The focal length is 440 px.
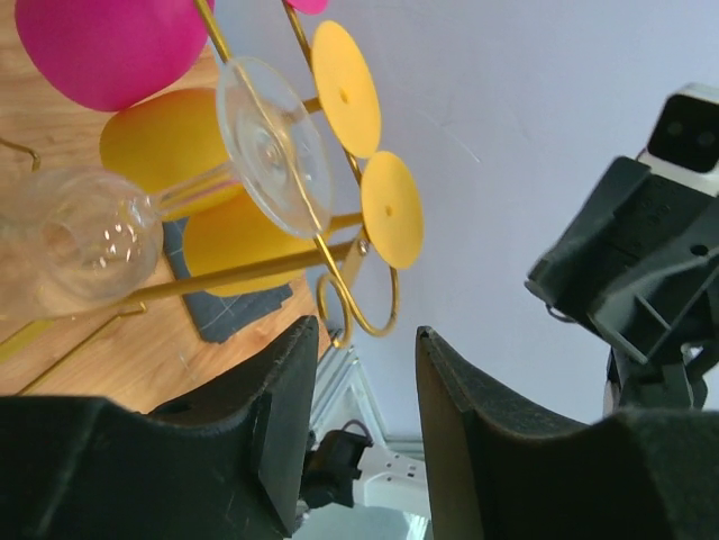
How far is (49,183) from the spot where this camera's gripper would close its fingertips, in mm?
154

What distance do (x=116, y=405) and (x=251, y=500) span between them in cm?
4.1

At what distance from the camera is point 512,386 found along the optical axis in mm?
802

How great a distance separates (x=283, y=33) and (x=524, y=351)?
0.644 meters

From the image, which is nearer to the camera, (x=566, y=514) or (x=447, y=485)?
(x=566, y=514)

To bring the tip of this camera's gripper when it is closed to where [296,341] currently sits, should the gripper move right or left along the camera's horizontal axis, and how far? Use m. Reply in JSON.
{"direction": "left", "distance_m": 0.018}

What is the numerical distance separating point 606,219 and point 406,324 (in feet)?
1.926

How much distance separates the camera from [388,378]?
0.893 meters

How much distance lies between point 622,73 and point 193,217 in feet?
1.763

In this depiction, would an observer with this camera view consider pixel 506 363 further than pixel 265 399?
Yes

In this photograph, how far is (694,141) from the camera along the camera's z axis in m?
0.261

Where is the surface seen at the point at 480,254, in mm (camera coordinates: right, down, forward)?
(183, -31, 708)

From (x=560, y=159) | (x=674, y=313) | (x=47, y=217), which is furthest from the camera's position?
(x=560, y=159)

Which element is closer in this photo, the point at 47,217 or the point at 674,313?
the point at 47,217

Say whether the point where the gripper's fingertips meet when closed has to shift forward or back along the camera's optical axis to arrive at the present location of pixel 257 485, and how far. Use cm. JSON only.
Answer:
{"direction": "back", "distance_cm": 7.8}

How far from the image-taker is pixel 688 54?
51.2 cm

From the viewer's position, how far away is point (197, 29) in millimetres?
252

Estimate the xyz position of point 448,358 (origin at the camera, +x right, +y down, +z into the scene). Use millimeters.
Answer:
(20, 21, 108)

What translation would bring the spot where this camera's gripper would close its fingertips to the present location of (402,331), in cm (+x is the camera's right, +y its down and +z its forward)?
(6.9, 8.9, 67.8)

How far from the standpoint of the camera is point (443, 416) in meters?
0.088

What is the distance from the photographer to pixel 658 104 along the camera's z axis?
54.2 cm

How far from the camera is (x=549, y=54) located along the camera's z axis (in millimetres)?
556

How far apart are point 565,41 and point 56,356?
665 millimetres

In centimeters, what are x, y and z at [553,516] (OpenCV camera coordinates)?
(2.0, 2.5, 4.6)

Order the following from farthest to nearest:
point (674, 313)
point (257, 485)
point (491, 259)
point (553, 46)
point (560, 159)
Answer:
point (491, 259)
point (560, 159)
point (553, 46)
point (674, 313)
point (257, 485)

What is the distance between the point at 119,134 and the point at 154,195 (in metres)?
0.118

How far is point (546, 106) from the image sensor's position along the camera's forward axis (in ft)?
1.913
